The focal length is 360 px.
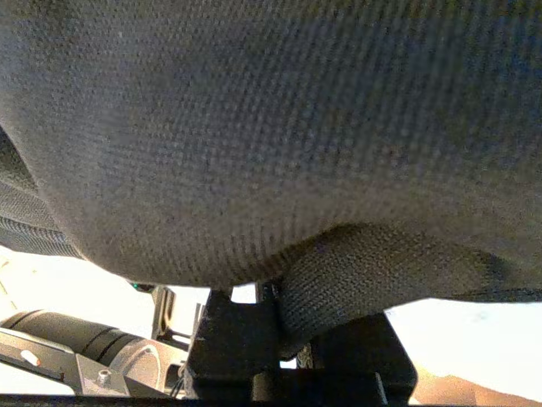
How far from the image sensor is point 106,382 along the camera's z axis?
1.034 feet

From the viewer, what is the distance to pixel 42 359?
323 millimetres

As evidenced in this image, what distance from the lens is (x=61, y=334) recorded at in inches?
15.37

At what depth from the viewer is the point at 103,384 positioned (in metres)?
0.313

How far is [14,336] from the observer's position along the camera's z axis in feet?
1.158
